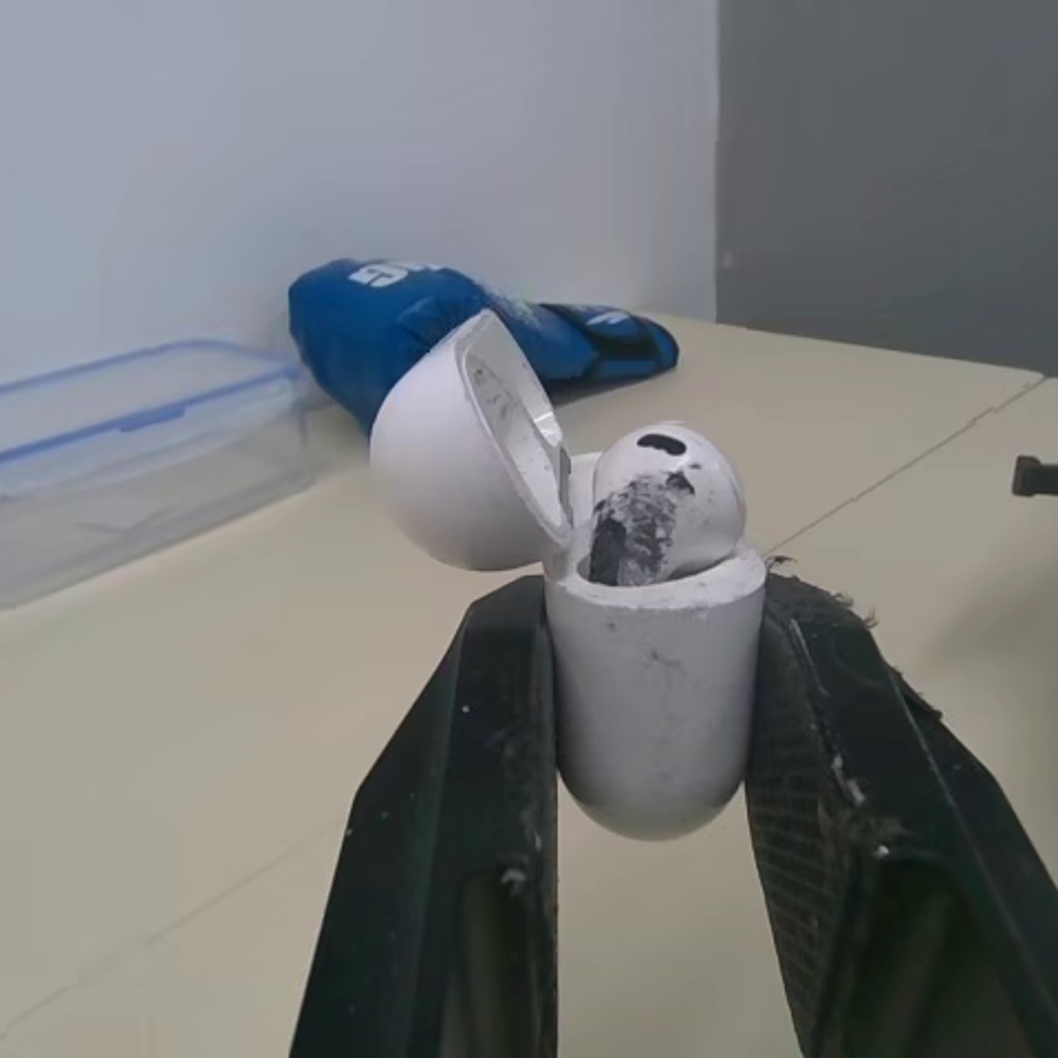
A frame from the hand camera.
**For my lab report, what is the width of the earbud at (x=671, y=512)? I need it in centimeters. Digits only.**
1.4

